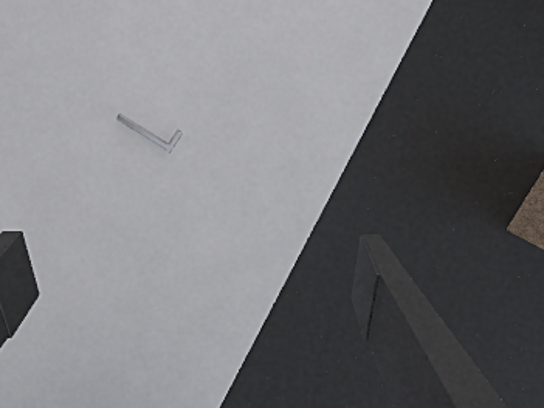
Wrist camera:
more distant: the point at (541, 87) or the hex key at (149, 134) ... The point at (541, 87).
the point at (251, 329) distance from lens ... 17.8 inches.
the point at (121, 301) distance from viewpoint ... 15.7 inches.
